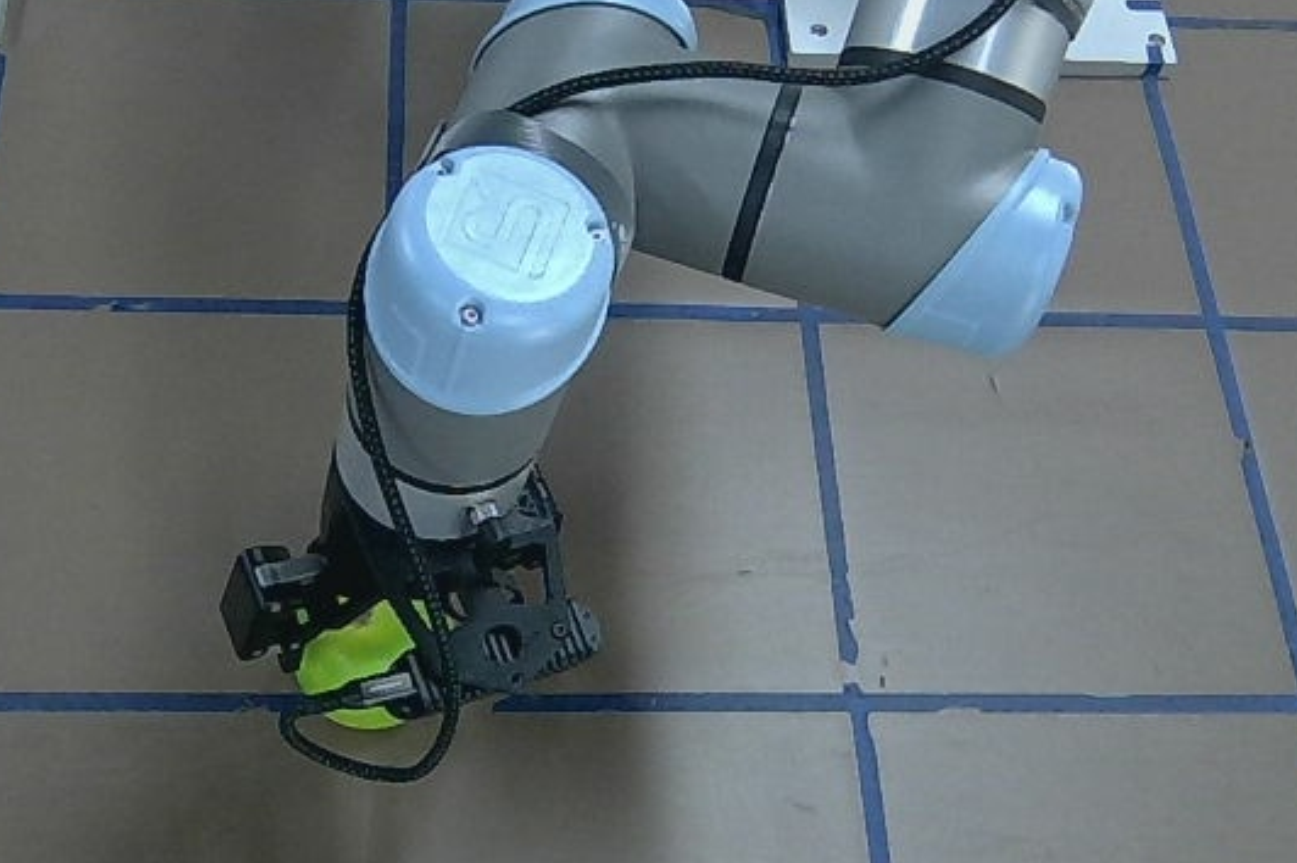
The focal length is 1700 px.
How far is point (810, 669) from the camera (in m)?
0.869
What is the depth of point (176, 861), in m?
0.805
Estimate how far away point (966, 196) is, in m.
0.578
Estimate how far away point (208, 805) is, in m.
0.824
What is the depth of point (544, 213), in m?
0.536
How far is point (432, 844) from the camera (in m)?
0.819
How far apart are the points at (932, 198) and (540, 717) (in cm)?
37.4
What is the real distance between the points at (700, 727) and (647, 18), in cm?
38.8
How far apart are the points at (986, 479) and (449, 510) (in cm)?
41.8
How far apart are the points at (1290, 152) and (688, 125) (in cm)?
63.4
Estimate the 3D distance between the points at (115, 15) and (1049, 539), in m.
0.648
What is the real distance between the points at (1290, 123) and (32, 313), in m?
0.781
